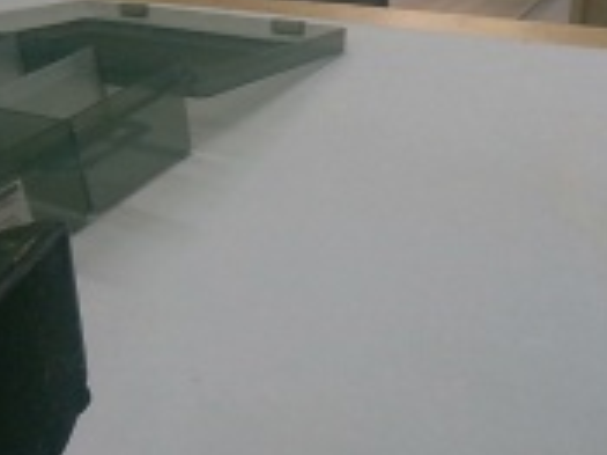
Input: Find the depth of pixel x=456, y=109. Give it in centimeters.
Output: 35.5 cm
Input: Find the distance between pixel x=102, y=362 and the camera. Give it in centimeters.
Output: 22.0 cm
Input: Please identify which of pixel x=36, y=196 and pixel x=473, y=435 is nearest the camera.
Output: pixel x=473, y=435
